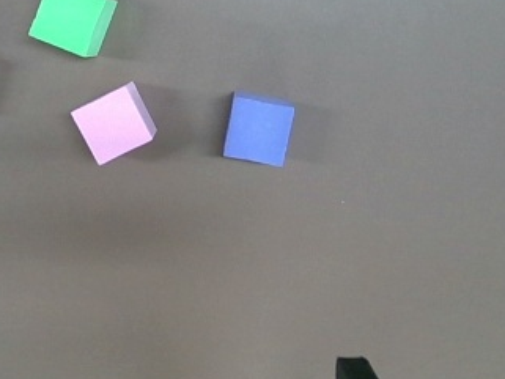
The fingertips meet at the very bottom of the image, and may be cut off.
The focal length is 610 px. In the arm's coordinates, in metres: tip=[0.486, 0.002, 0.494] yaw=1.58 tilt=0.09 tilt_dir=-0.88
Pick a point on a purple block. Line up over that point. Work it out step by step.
Purple block: pixel (115, 123)
Spot straight below the gripper: (214, 124)
Gap right in the image ≈ -0.094 m
Gap up in the image ≈ 0.010 m
Image right, in the arm's axes = (cos(yaw), sin(yaw)) = (cos(1.58), sin(1.58)) = (-0.009, 1.000)
Image up, in the arm's axes = (-sin(yaw), cos(yaw)) = (-1.000, -0.009)
Move = gap right × image right + gap up × image up = -0.094 × (-0.009, 1.000) + 0.010 × (-1.000, -0.009) = (-0.009, -0.094) m
New position = tip + move = (0.486, 0.002) + (-0.009, -0.094) = (0.477, -0.092) m
Distance to move = √((-0.009)² + (-0.094)²) = 0.094 m
Lined up already (within 0.02 m)? 0.094 ≥ 0.02, so no
